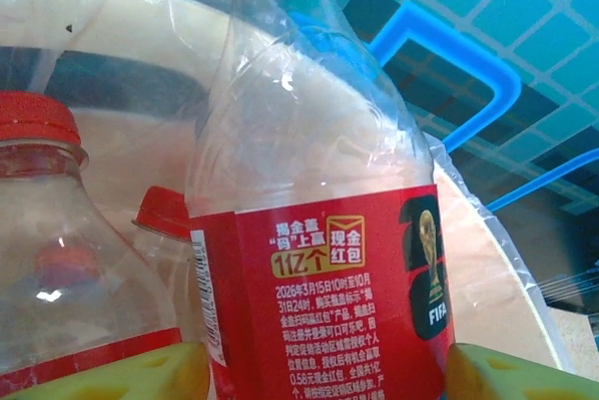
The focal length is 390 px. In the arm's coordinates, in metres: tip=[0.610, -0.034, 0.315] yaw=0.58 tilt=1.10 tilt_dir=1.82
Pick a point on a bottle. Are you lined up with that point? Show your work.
Bottle: pixel (313, 204)
Spot straight below the gripper: (325, 364)
Offset right in the image ≈ -0.021 m
Offset up in the image ≈ 0.021 m
Image right, in the arm's axes = (cos(yaw), sin(yaw)) = (cos(0.58), sin(0.58)) = (0.836, 0.548)
Image up, in the arm's axes = (-sin(yaw), cos(yaw)) = (-0.548, 0.836)
Move = offset right * image right + offset up * image up = -0.021 * (0.836, 0.548) + 0.021 * (-0.548, 0.836) = (-0.029, 0.006) m
New position = tip + move = (0.610, -0.034) + (-0.029, 0.006) = (0.581, -0.028) m
Distance to move = sqrt((-0.029)^2 + 0.006^2) = 0.030 m
Lined up (within 0.02 m)? 0.030 >= 0.02, so no
